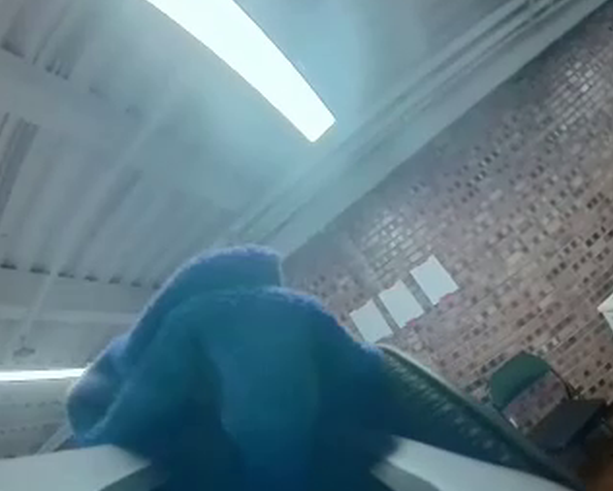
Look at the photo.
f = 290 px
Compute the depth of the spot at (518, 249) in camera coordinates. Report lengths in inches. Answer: Around 69.8 inches.
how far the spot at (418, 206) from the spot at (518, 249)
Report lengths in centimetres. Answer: Looks like 76.6 centimetres.
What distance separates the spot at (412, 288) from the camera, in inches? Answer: Depth: 80.4 inches.
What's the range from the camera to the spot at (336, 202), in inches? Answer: It's roughly 94.8 inches from the lens.
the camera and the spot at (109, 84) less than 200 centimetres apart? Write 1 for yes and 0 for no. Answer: 1
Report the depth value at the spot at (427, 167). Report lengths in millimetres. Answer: Close to 2169 millimetres.
